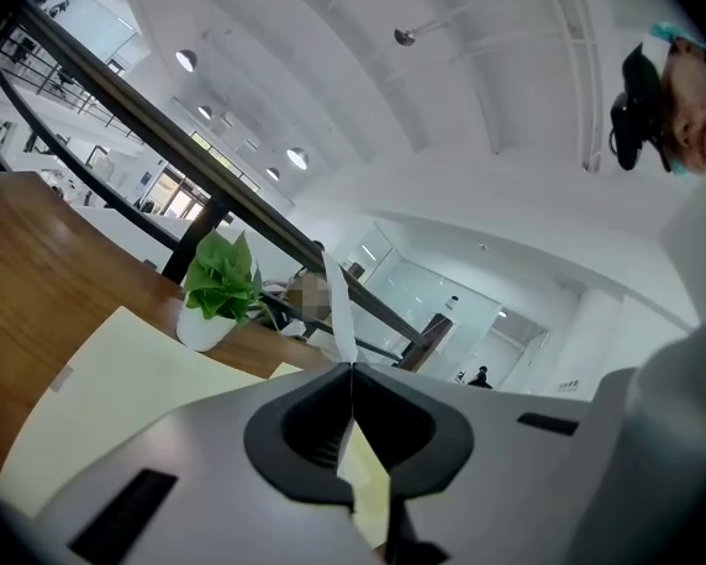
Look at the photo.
### Depth of pixel (341, 121) from the viewer in m? A rough figure will do. Number only.
3.0

### What's the range from the camera to pixel (483, 268) in m? A rough figure will do. Number only.
3.1

### From this vantage point, how far off is pixel (427, 123) in m? A rough figure will do. Number only.
2.3

